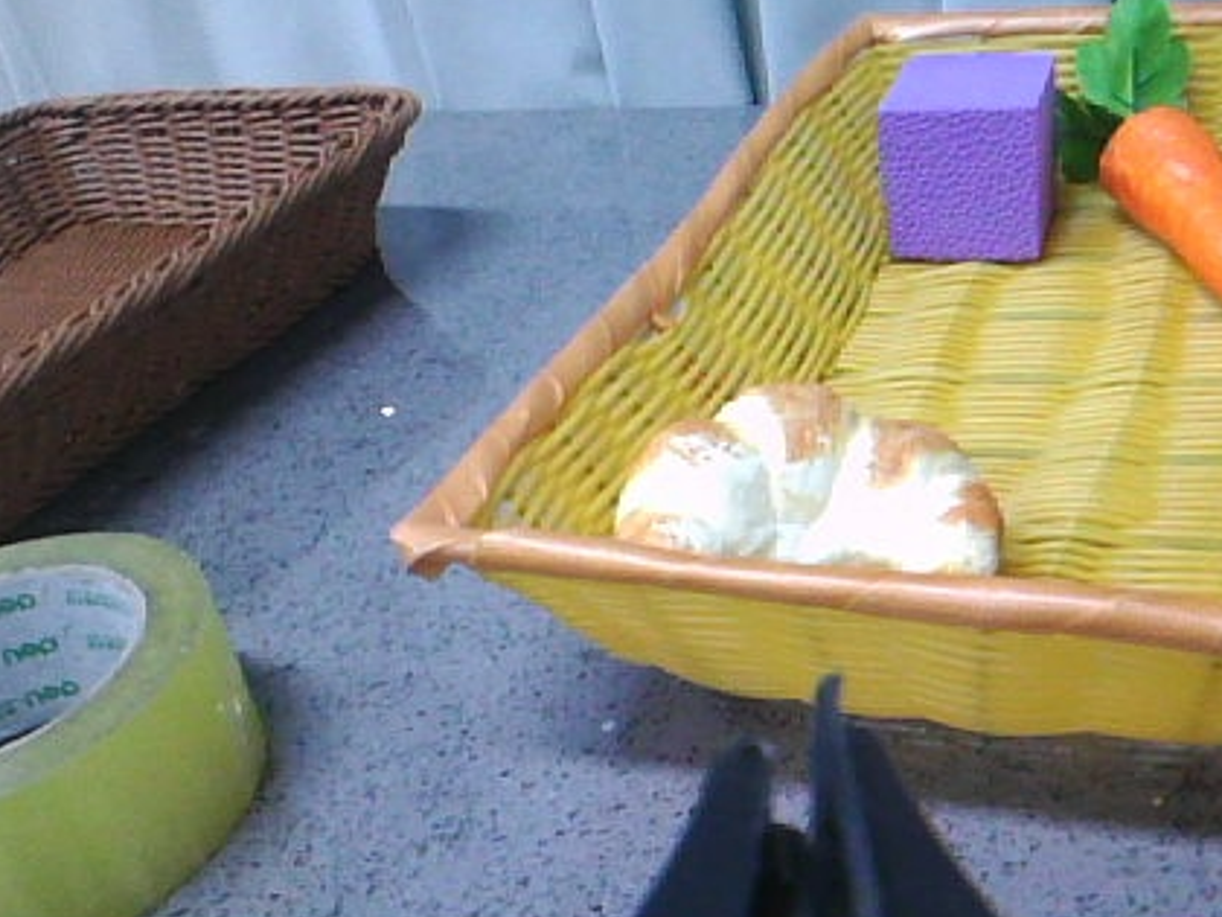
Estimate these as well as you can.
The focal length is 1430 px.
Which side of the purple block at pixel <964, 123>, right or left from the camera's view, can a gripper come in from sideways with no risk of bumping the roll? Answer in JSON. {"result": "right"}
If depth keying removed only the more distant of the roll and the purple block at pixel <964, 123>, would the purple block at pixel <964, 123> stay in the picture? Answer in JSON. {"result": "no"}
If the camera image were flipped horizontally, on which side of the roll would the purple block at pixel <964, 123> appear, right or left? Answer in JSON. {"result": "left"}
With a depth crop keeping only points closer than some threshold, which of the roll or the purple block at pixel <964, 123> could be kept while the other is removed? Answer in JSON. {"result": "the roll"}
Rejecting the object shown higher in the frame, which of the roll or the purple block at pixel <964, 123> would be chosen? Answer in JSON. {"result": "the roll"}
